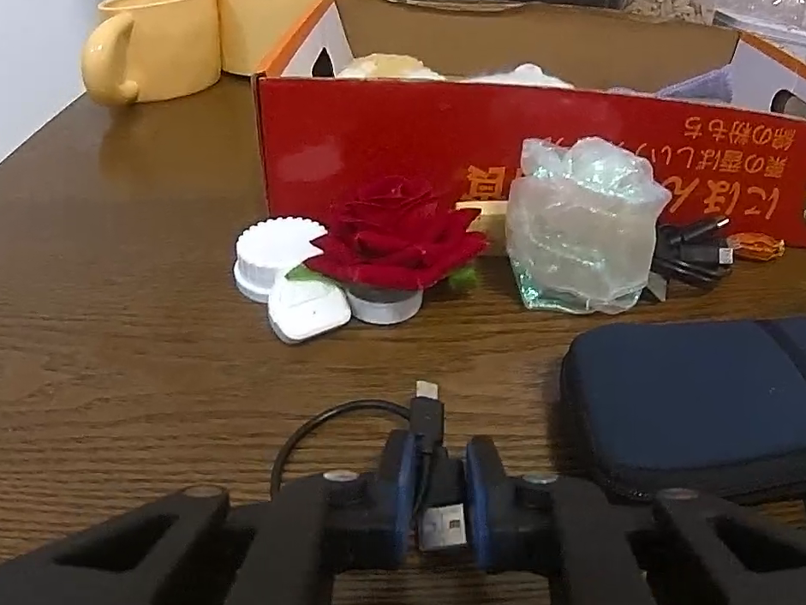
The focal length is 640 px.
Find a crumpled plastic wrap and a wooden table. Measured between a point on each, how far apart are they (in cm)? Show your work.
Crumpled plastic wrap: at (578, 231), depth ≈ 21.8 cm
Wooden table: at (61, 368), depth ≈ 20.0 cm
Gap across the image ≈ 19.0 cm
Depth gap = 21.8 − 20.0 = 1.8 cm
Distance = √(gap across the image² + depth gap²) = √(19.0² + 1.8²) = 19.1 cm
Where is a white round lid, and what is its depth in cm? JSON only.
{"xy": [267, 257], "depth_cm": 23.1}
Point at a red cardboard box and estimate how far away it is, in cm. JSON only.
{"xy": [418, 133], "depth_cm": 25.5}
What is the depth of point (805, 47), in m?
0.58
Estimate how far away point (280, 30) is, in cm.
44.7
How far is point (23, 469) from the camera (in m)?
0.16
